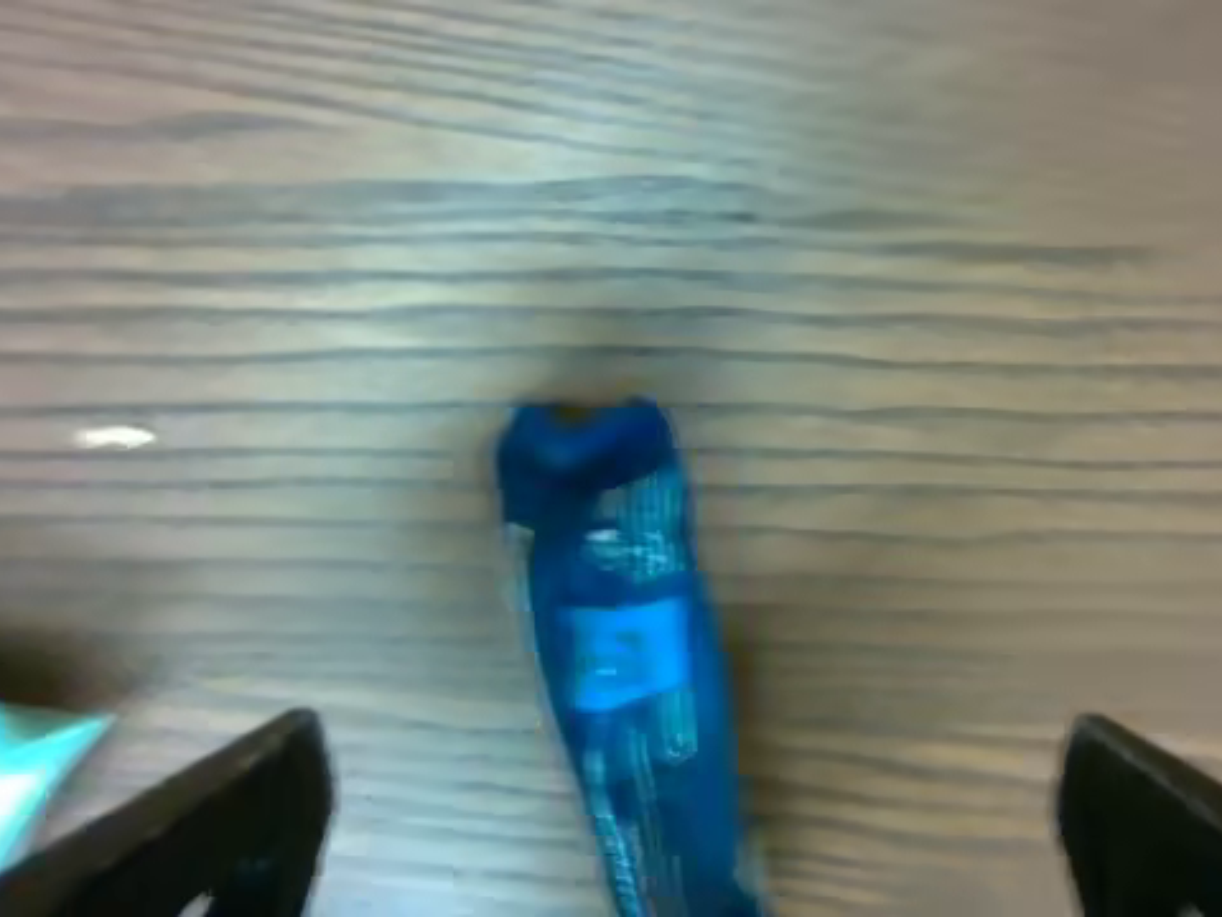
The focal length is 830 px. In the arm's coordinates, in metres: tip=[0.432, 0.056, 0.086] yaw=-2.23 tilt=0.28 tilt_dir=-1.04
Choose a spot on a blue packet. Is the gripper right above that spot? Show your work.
Blue packet: at (614, 607)
Where the gripper would land: (656, 591)
Error right in the image ~ -0.008 m
Error up in the image ~ -0.003 m
Image right, in the arm's axes = (cos(yaw), sin(yaw)) = (cos(-2.23), sin(-2.23)) = (-0.612, -0.790)
Image up, in the arm's axes = (-sin(yaw), cos(yaw)) = (0.790, -0.612)
Move = error right * image right + error up * image up = -0.008 * (-0.612, -0.790) + (-0.003) * (0.790, -0.612) = (0.003, 0.008) m
Goal = tip + move = (0.432, 0.056) + (0.003, 0.008) = (0.435, 0.064) m
Length of the move = sqrt(0.003**2 + 0.008**2) = 0.009 m
Lined up (within 0.02 m)? 0.009 < 0.02, so yes
